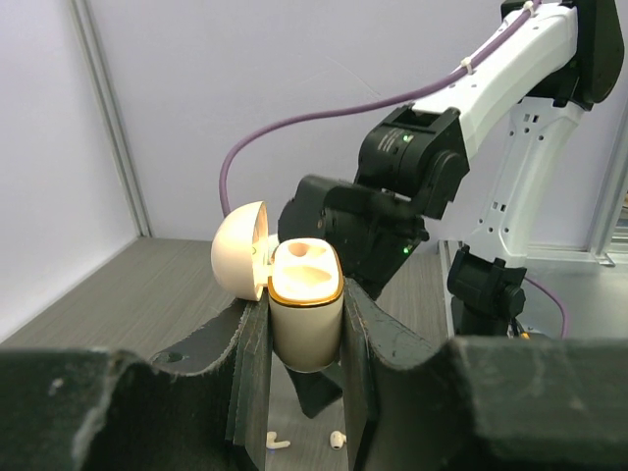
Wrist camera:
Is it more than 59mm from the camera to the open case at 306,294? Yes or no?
yes
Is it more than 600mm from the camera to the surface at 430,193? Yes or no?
no
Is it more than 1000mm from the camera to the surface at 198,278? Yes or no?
no
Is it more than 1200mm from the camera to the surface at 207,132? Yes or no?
no
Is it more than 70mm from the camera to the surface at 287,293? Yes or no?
yes
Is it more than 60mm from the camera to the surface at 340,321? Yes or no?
yes
